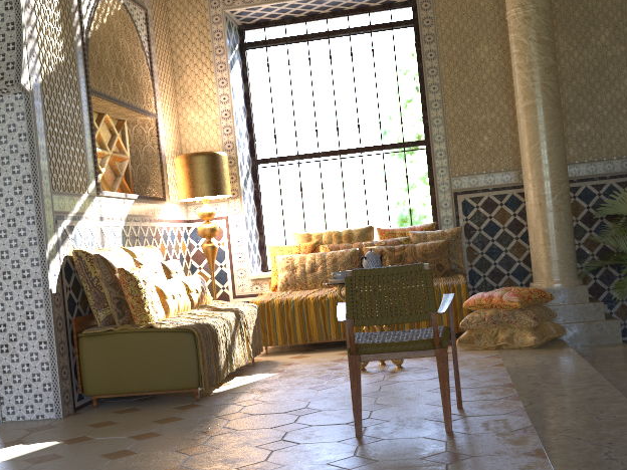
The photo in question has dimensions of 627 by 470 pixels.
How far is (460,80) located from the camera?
1269 centimetres

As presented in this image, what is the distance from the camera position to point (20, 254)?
8336mm

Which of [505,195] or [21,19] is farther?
[505,195]

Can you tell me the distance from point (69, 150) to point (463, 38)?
20.1 ft

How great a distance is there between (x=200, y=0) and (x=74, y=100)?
14.5 ft

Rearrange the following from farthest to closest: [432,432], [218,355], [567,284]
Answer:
1. [567,284]
2. [218,355]
3. [432,432]

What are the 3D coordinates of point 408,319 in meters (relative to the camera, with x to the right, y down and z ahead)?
(0.68, 0.61, 6.40)

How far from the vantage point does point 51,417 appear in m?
8.30

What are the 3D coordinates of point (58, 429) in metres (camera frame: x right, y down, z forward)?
(-2.25, 1.72, 7.77)

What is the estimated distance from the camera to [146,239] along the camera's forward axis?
1126cm

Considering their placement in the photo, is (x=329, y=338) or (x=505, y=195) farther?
(x=505, y=195)

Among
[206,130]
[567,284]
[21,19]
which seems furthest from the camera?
[206,130]

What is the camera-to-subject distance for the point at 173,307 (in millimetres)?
9459

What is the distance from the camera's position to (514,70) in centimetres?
1185

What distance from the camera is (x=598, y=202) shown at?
12.4m

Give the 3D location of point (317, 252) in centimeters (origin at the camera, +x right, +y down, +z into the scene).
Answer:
(5, 25, 1260)

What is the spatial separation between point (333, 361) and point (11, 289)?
3945mm

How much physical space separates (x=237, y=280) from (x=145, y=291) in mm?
4359

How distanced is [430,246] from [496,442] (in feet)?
20.6

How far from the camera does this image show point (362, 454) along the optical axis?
588 cm

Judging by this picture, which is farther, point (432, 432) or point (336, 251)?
point (336, 251)

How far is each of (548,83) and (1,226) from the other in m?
7.08

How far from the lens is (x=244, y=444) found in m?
6.51
